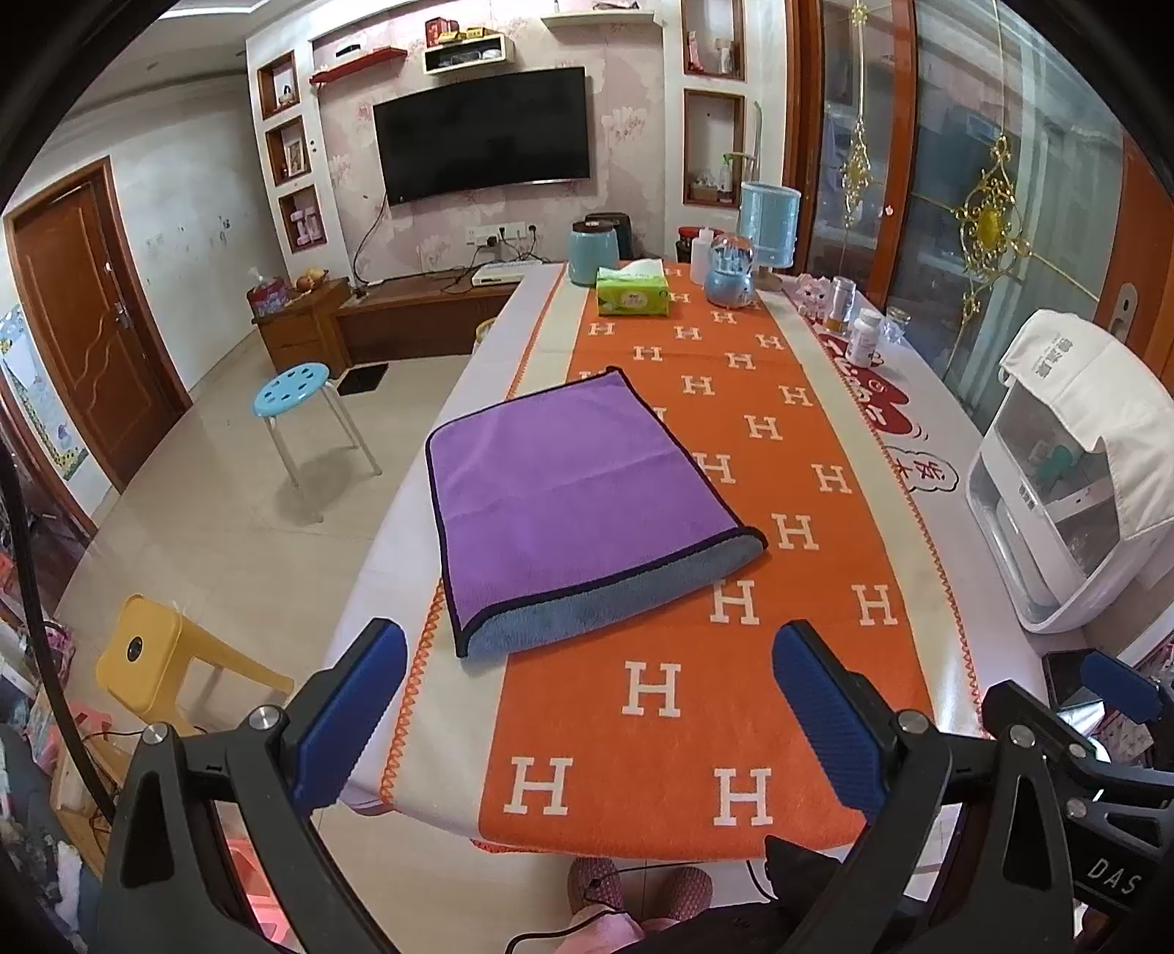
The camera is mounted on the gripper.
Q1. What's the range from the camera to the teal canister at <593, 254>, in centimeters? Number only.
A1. 86.0

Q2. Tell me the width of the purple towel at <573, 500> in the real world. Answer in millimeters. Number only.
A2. 294

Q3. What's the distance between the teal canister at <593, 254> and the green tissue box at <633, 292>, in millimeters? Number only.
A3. 187

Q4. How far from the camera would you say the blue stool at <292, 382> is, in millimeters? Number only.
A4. 1311

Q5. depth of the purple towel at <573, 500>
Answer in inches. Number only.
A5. 18.5

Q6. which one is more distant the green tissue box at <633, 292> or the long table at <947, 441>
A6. green tissue box

